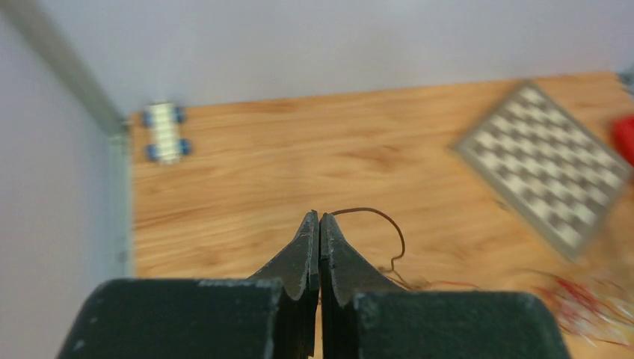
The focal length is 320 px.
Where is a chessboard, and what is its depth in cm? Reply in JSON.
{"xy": [553, 171], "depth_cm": 62.3}
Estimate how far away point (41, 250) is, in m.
0.34
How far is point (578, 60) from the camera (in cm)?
71.9
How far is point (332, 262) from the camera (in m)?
0.09
